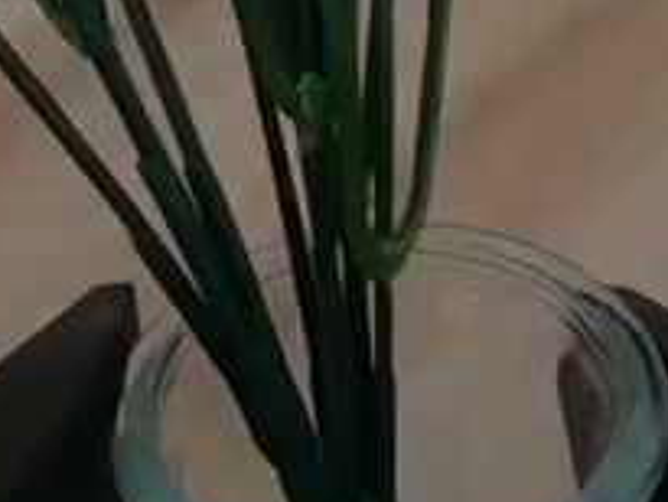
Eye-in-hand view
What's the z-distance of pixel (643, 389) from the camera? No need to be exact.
4 inches
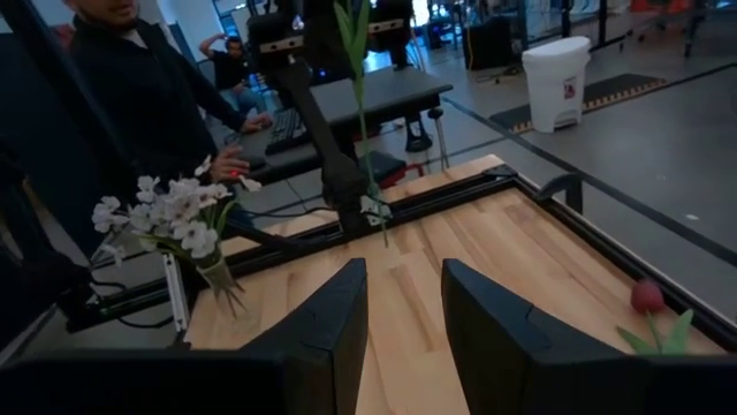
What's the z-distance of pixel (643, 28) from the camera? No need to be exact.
173 inches
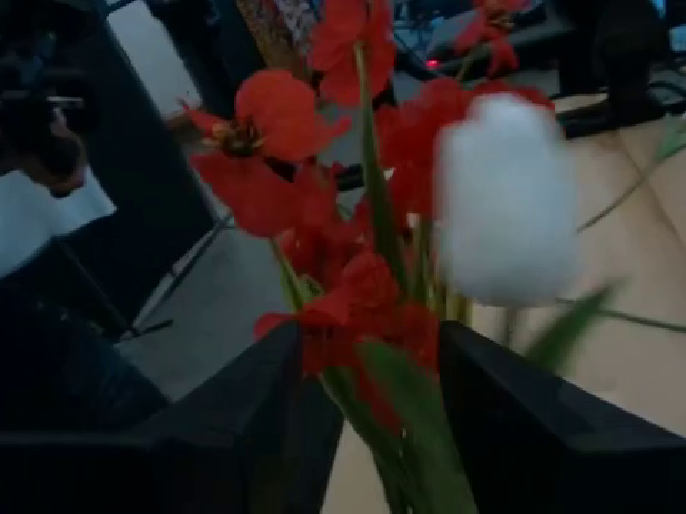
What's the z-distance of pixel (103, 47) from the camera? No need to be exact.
101 inches
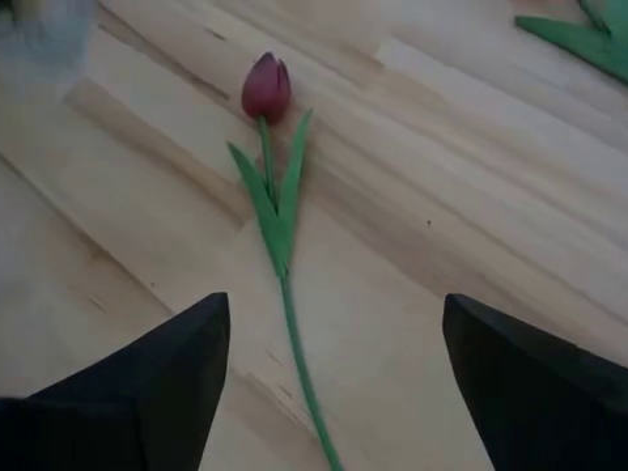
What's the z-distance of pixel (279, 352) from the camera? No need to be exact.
10 inches
